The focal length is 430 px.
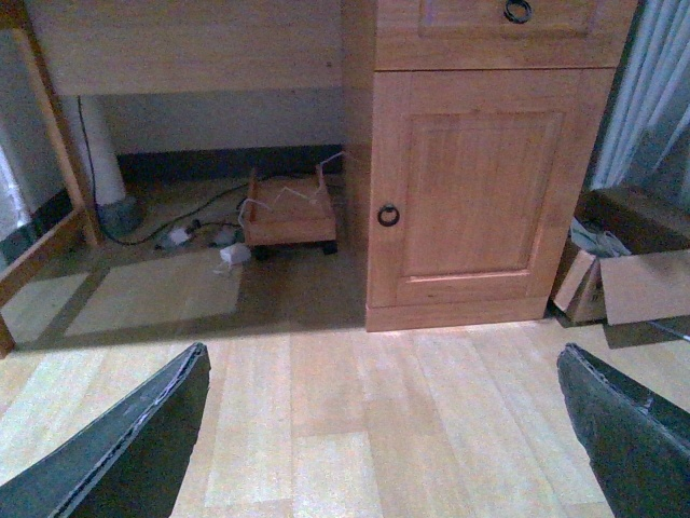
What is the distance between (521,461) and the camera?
67.5cm

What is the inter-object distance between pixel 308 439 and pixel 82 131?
106.2 centimetres

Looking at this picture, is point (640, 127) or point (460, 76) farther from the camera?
point (640, 127)

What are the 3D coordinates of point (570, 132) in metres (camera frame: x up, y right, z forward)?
(0.238, 0.406, 0.767)

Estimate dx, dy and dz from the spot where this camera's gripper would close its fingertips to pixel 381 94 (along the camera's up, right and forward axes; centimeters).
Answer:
(30.0, 5.0, 59.9)

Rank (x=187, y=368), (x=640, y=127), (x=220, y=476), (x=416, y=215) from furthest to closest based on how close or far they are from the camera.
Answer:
(x=640, y=127)
(x=416, y=215)
(x=220, y=476)
(x=187, y=368)

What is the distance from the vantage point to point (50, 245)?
1.14 meters

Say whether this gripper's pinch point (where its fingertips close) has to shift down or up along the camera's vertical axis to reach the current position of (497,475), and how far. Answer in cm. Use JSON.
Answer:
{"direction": "down", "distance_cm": 30.1}

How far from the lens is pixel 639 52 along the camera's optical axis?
1023 millimetres

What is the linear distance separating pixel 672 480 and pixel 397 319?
0.87 meters

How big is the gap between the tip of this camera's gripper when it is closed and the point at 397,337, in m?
0.86

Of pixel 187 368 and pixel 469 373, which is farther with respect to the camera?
pixel 469 373

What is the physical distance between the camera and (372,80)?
0.70m

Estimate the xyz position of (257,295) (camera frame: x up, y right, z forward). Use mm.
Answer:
(-79, -226, 1100)

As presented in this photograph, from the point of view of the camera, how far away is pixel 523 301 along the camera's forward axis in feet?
3.10

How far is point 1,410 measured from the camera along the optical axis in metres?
0.77

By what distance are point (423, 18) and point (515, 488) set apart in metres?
0.72

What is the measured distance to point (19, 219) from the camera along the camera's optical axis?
3.715 feet

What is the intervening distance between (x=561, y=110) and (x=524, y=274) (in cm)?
33.4

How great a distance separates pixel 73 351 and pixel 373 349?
643 mm

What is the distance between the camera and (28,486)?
6.1cm

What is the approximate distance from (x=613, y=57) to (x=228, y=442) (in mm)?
910

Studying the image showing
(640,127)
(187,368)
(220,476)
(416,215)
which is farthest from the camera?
(640,127)

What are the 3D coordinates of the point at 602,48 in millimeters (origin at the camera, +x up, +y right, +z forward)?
(356, 423, 701)

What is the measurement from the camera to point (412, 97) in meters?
0.71

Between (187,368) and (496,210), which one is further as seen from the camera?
(496,210)

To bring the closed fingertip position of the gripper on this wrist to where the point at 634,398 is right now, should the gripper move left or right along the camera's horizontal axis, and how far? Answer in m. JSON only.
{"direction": "right", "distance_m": 0.045}
